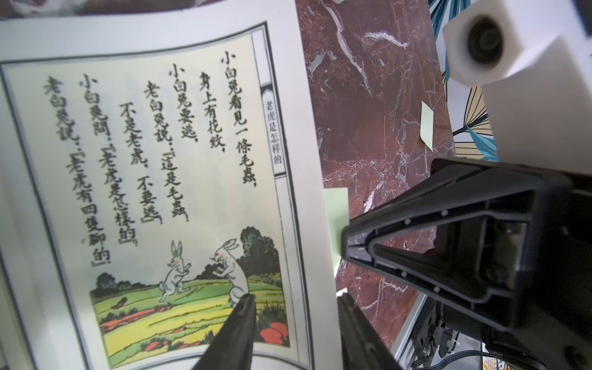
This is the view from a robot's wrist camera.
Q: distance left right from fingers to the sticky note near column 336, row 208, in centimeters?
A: right by 2.3 cm
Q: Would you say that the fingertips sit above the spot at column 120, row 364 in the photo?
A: yes
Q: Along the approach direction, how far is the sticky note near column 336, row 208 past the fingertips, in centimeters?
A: 3.6 cm
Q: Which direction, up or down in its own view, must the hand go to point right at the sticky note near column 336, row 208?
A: up
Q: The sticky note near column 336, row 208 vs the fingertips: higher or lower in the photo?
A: higher
